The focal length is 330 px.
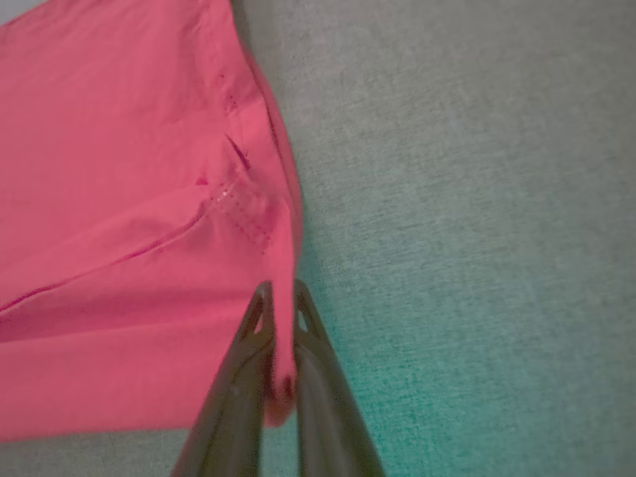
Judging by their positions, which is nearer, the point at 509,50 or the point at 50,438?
the point at 50,438

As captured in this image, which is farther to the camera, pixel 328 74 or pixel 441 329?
pixel 328 74

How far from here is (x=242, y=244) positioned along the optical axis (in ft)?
0.403

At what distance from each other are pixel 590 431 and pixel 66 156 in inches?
9.09

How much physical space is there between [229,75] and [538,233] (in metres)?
0.142

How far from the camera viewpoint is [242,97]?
0.150 m

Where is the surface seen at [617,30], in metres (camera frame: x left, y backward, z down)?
(-0.122, -0.146, -0.085)

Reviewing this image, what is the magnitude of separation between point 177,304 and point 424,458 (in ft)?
0.330

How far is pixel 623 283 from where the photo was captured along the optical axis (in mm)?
109

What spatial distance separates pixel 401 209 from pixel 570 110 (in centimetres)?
7.3

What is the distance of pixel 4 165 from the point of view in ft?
0.495

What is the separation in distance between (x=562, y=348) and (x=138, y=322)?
148 mm

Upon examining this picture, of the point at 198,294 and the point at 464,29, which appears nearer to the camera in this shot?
the point at 198,294

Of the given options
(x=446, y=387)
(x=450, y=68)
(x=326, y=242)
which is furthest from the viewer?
(x=450, y=68)

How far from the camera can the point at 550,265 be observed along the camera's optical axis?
0.114 metres

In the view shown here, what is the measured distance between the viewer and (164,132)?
150mm

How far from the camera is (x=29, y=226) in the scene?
5.37 inches

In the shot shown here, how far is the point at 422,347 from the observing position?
110 millimetres

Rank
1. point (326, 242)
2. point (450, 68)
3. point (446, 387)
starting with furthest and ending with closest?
1. point (450, 68)
2. point (326, 242)
3. point (446, 387)

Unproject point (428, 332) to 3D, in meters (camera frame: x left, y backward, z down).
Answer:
(-0.036, -0.111, 0.031)

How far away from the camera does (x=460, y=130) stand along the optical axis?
13.6 centimetres

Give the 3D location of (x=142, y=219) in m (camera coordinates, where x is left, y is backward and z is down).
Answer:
(0.072, -0.127, -0.008)

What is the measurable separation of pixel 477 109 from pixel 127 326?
0.164 meters
